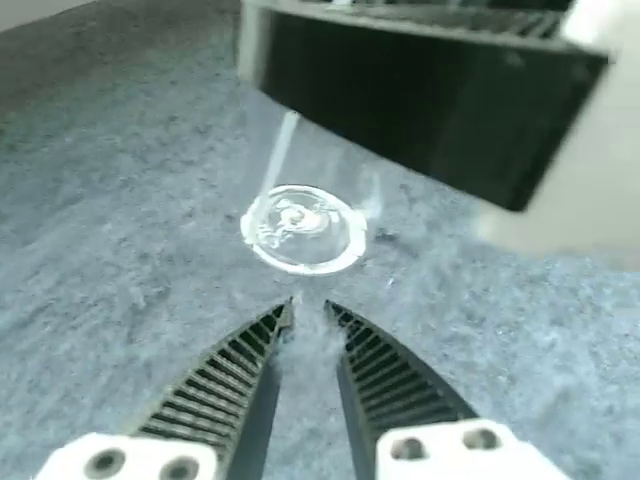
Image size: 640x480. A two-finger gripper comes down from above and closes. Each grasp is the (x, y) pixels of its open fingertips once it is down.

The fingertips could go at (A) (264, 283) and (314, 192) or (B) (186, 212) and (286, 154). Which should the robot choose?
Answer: A

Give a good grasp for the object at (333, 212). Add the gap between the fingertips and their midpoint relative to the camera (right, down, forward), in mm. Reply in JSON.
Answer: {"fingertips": [[252, 277], [349, 202]], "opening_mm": 72, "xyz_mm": [-9, 0, 247]}

